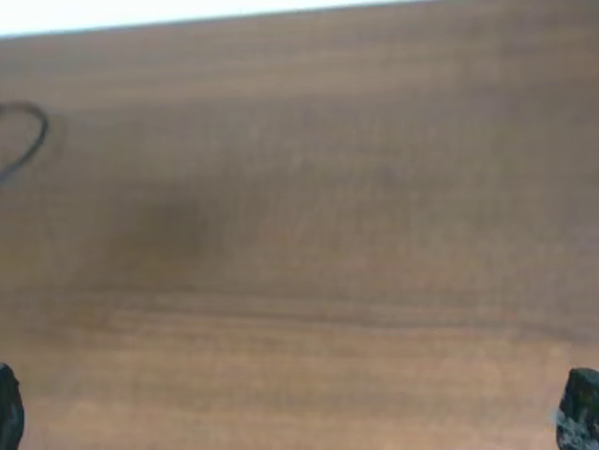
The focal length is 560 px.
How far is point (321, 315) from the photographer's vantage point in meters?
0.476

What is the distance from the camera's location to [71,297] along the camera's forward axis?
1.712 ft

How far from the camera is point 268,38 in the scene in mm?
659

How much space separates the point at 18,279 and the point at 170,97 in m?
0.255

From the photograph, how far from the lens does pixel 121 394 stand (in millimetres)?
468

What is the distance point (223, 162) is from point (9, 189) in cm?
24.3

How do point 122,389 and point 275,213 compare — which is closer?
point 122,389

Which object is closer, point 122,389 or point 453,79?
point 122,389

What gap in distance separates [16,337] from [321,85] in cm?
39.6

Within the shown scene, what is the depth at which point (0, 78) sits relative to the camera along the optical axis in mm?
700

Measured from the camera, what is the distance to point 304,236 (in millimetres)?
516

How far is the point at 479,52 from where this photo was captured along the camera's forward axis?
598mm

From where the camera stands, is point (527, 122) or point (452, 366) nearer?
point (452, 366)

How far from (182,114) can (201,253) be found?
7.13 inches

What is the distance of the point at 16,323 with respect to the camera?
0.517 metres

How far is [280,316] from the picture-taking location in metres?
0.481

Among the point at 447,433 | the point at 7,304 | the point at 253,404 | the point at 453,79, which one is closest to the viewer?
the point at 447,433

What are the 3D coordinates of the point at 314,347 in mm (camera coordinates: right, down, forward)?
(12, 100, 462)

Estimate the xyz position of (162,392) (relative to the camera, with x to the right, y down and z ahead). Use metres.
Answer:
(-0.114, 0.138, 0.464)

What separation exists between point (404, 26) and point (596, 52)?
20.4cm

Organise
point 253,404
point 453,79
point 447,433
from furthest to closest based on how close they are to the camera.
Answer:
point 453,79, point 253,404, point 447,433

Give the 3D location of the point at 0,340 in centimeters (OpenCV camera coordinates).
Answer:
(-27.5, 10.6, 51.0)

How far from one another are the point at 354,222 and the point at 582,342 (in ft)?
0.684
